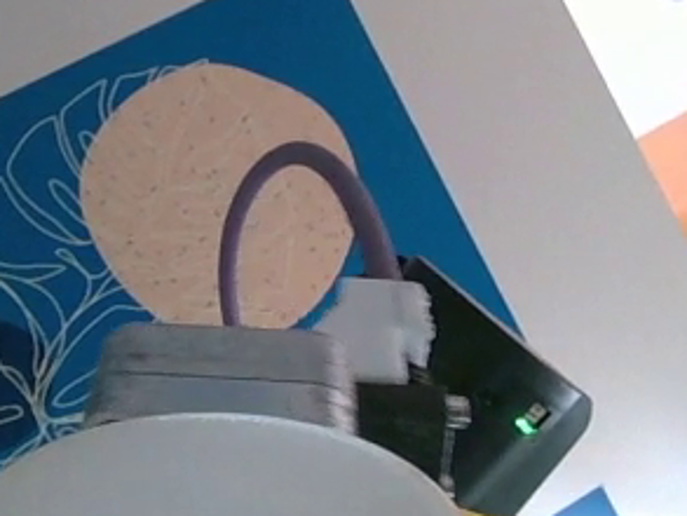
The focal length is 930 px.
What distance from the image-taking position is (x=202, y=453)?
82mm

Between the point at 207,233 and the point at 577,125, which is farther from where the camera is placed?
the point at 577,125

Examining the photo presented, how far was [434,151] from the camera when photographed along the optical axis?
0.840 m

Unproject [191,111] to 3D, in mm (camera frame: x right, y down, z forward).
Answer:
(-130, -125, 773)

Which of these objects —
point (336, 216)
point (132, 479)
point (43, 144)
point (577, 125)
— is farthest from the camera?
point (577, 125)

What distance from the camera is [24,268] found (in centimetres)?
72.8

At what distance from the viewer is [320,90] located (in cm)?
80.8

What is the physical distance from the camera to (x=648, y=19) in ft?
3.497

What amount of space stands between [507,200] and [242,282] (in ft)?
0.834

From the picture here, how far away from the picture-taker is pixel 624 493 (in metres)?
0.890

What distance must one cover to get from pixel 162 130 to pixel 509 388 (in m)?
0.578

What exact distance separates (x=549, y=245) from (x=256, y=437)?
0.811 metres

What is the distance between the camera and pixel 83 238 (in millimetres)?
744

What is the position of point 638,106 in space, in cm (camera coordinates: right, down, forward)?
(31.9, -16.7, 106.5)

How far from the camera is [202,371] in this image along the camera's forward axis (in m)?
0.139

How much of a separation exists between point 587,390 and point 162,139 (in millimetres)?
442

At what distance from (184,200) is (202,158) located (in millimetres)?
40

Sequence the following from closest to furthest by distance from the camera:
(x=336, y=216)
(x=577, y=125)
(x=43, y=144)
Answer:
(x=43, y=144), (x=336, y=216), (x=577, y=125)

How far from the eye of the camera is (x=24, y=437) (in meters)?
0.723

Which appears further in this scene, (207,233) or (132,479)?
(207,233)

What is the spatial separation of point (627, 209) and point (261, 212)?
34.8 centimetres

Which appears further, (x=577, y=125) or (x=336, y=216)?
(x=577, y=125)

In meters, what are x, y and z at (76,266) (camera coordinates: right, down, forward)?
(-0.221, 0.007, 0.741)
